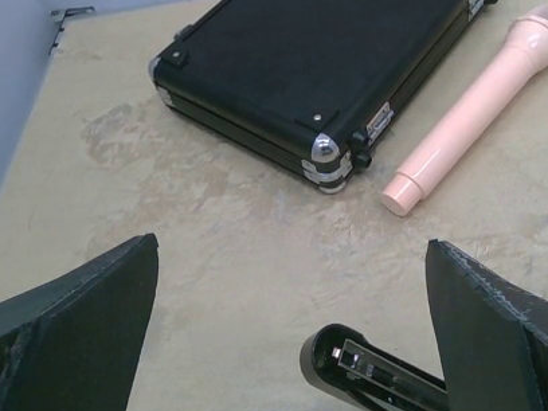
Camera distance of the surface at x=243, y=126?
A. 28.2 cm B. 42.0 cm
B
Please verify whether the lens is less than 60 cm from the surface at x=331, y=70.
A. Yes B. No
A
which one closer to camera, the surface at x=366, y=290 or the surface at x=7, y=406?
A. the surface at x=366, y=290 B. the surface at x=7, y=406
B
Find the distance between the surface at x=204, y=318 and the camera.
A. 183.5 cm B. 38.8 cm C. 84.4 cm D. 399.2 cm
B
